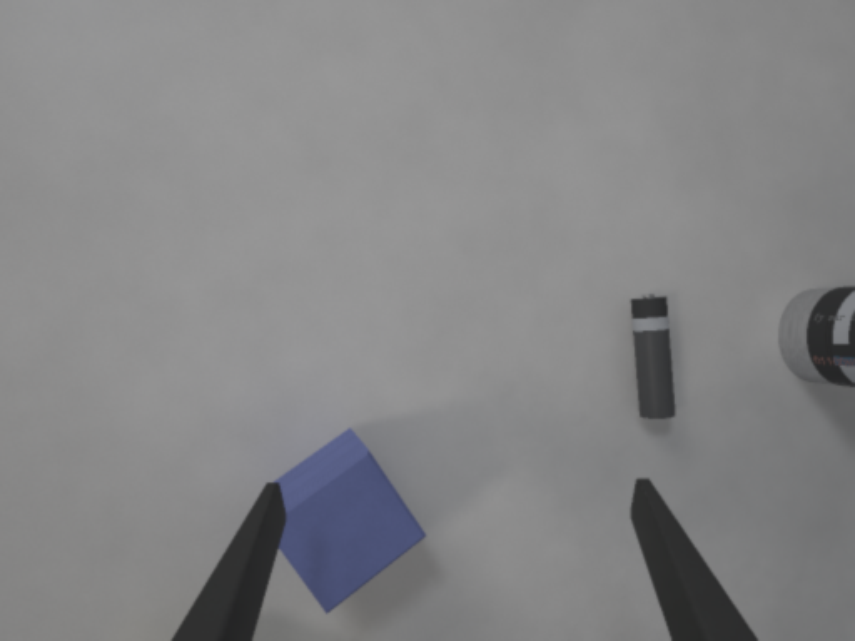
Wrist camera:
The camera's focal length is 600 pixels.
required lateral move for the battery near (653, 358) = right
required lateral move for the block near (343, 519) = left
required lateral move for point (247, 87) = left
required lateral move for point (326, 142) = left
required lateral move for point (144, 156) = left
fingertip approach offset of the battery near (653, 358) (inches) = 3.9
